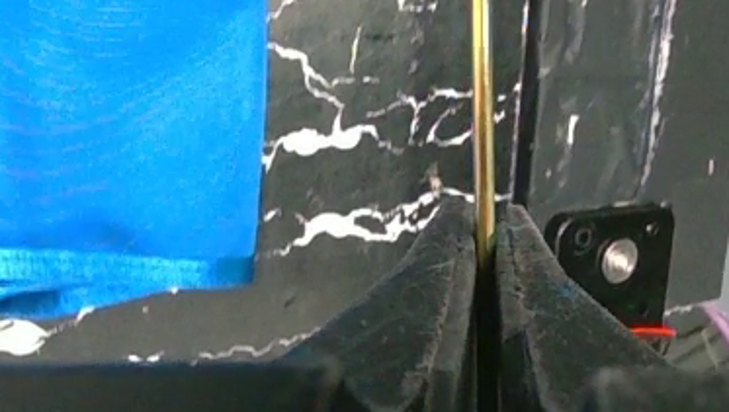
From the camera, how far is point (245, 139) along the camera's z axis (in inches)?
11.08

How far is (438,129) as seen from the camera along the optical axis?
1.079 feet

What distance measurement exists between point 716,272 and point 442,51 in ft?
0.657

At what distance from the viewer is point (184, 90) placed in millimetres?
267

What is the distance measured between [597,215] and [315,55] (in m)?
0.157

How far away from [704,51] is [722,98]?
2.8 cm

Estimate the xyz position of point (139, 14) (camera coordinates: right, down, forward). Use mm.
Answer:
(-64, -56, 254)

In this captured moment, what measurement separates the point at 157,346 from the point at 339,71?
11.3cm

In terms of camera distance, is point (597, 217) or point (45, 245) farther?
point (597, 217)

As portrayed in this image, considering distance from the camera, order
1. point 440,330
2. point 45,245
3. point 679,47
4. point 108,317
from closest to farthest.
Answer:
point 440,330
point 45,245
point 108,317
point 679,47

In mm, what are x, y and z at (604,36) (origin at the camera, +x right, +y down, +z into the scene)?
(103, -73, 349)

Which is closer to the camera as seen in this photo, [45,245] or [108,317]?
[45,245]

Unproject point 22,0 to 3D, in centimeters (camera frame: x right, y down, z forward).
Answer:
(-9.2, -5.7, 24.2)

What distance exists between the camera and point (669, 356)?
41.7 cm

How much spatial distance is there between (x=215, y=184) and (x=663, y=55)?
8.12 inches

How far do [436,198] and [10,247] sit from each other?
15.1 centimetres

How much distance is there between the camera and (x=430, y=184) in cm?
33.4

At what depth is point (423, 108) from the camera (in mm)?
324

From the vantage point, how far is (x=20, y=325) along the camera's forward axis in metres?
0.289

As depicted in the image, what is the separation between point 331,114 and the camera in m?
0.310

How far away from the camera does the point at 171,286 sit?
0.276 meters

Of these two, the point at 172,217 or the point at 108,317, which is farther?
the point at 108,317

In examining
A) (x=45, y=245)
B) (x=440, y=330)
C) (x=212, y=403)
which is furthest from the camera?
(x=45, y=245)
